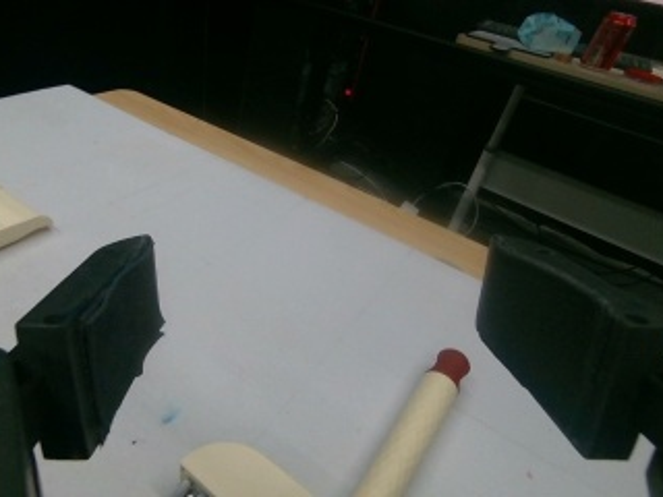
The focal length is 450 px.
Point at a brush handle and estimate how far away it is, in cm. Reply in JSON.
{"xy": [382, 477], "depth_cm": 22.4}
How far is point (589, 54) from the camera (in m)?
1.034
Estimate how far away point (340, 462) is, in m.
0.246
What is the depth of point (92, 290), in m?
0.074
